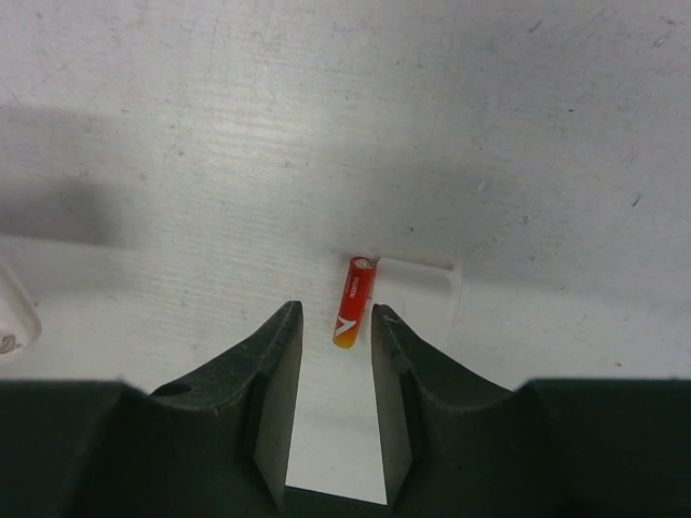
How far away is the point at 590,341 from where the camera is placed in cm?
18.4

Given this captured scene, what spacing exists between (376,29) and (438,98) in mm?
29

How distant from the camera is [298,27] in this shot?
0.133 m

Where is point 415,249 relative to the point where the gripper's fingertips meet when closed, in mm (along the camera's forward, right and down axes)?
(20, 31, -22)

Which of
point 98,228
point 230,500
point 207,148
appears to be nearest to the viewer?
point 230,500

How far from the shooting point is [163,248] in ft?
0.598

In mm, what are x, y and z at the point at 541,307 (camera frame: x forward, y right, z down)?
(177, 83, 21)

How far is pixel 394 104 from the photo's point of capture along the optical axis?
142 mm

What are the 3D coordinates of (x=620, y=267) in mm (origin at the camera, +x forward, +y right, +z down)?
(164, 108, 4)

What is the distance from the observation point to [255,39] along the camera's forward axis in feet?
0.445

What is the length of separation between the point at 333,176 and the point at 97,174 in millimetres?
94

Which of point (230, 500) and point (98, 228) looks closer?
point (230, 500)

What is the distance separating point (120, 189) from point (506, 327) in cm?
17.1

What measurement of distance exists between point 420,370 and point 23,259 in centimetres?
19.8

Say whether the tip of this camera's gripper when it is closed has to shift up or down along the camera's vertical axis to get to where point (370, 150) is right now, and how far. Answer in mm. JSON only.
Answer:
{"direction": "up", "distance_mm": 57}

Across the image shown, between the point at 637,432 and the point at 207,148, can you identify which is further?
the point at 207,148

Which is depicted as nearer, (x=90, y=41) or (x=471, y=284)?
(x=90, y=41)

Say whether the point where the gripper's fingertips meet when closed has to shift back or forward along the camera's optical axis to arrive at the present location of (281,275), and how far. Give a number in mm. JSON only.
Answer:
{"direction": "forward", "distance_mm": 34}

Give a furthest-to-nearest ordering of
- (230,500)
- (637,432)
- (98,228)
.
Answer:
(98,228), (230,500), (637,432)

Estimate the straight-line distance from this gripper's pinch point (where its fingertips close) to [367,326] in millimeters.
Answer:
46

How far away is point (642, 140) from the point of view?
139 mm

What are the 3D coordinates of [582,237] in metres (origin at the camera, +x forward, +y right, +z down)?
(0.159, 0.090, -0.007)

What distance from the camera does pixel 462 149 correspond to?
5.78 inches

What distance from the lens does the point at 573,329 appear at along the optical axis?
0.181m

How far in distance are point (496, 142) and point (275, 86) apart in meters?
0.077

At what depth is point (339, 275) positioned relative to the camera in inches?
7.08

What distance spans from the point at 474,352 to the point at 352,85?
0.127 metres
